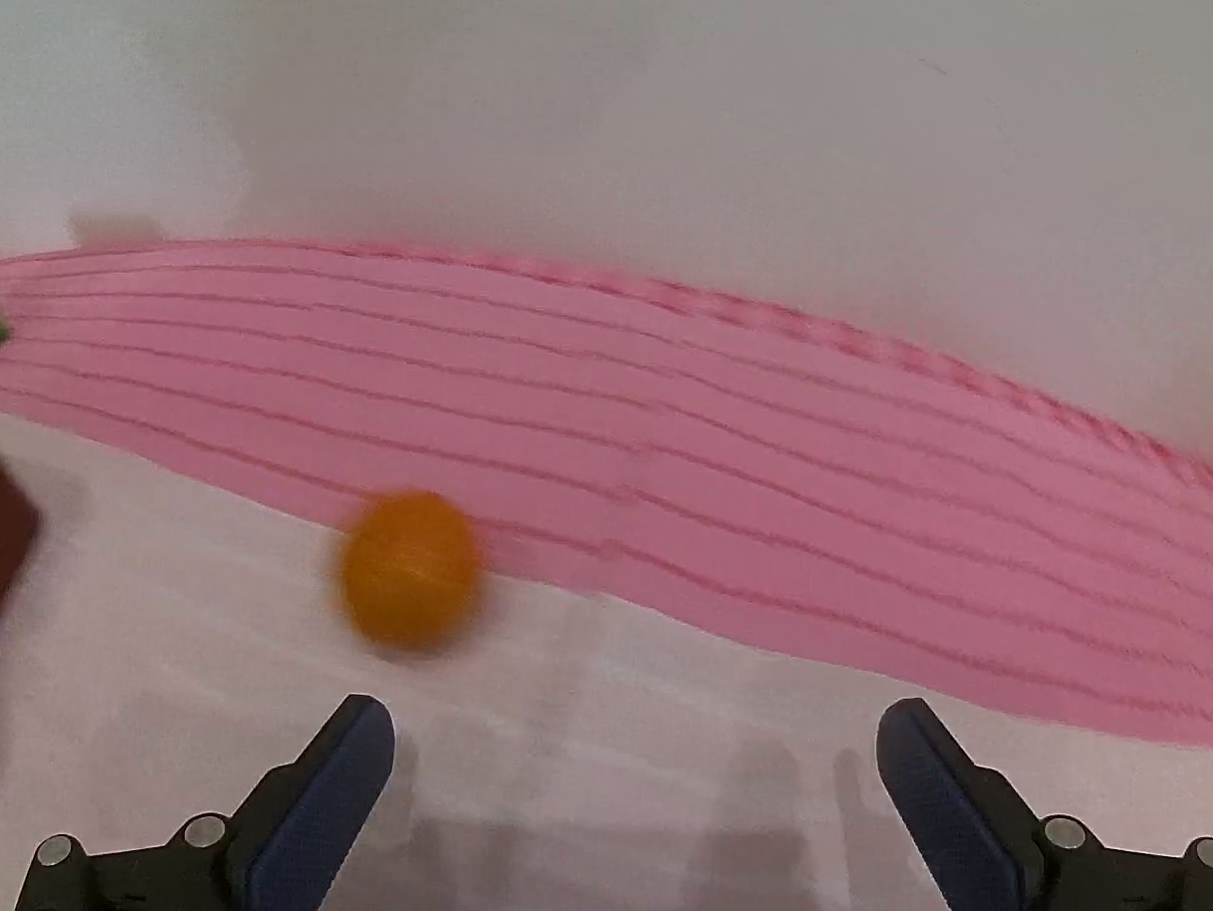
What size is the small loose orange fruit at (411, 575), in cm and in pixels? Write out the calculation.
True size ~ 3.8 cm
Opposite edges: (411, 490), (411, 653)
Size in pixels = 653 - 490 = 163 px
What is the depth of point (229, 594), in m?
0.140
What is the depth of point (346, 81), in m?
0.195
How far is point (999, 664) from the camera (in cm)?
14.7
